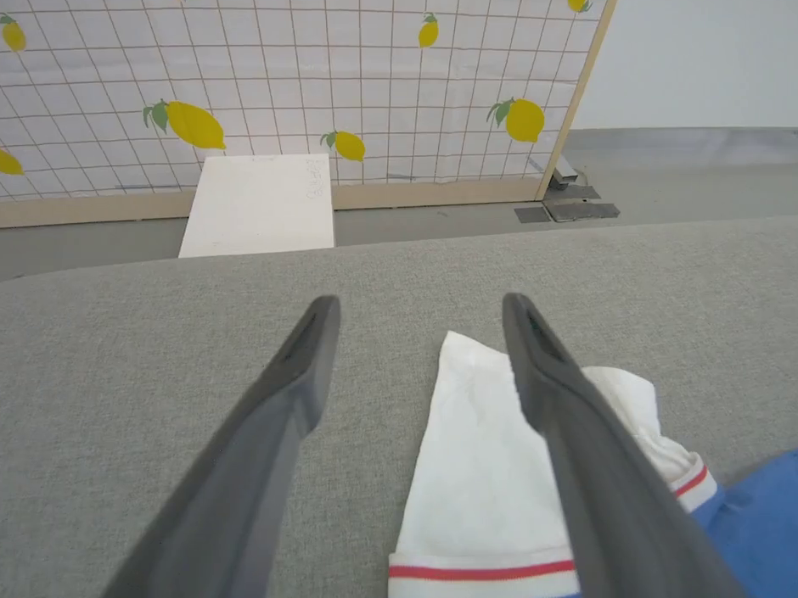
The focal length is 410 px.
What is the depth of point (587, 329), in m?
0.275
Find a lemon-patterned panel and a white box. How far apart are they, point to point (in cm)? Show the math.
Lemon-patterned panel: at (246, 72), depth ≈ 64.4 cm
White box: at (259, 204), depth ≈ 67.7 cm
Gap in the image plane ≈ 20.3 cm
Depth gap = 67.7 - 64.4 = 3.3 cm
Distance = √(gap in the image plane² + depth gap²) = √(20.3² + 3.3²) = 20.6 cm
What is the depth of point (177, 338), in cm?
25.4
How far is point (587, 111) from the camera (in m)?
1.015
